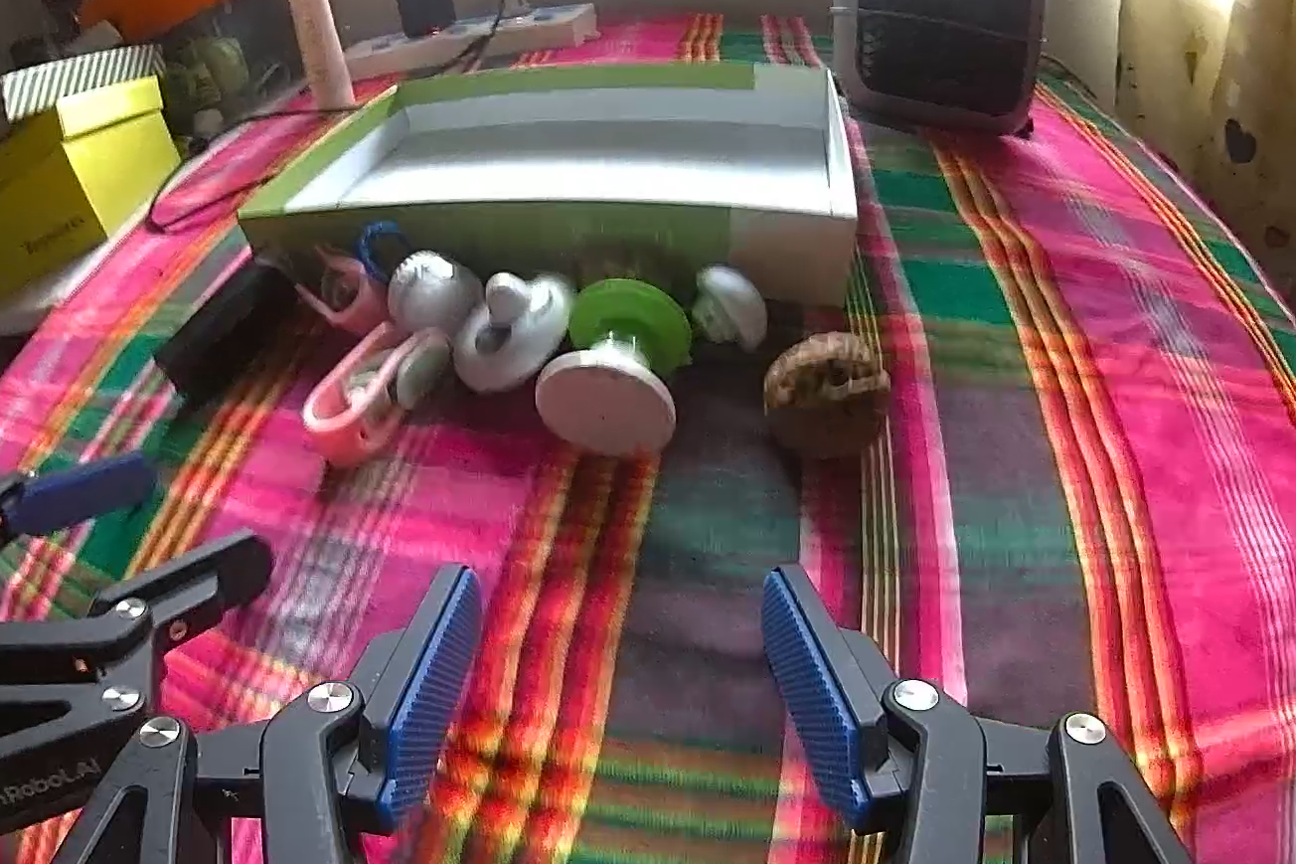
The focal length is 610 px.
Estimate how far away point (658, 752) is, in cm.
10.7
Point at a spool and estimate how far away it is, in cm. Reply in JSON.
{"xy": [606, 399], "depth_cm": 13.9}
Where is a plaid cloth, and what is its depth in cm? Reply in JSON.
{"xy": [1119, 502], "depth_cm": 12.4}
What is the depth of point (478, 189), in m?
0.26
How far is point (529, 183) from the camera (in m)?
0.26
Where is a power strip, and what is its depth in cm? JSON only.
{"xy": [551, 27], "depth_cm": 41.9}
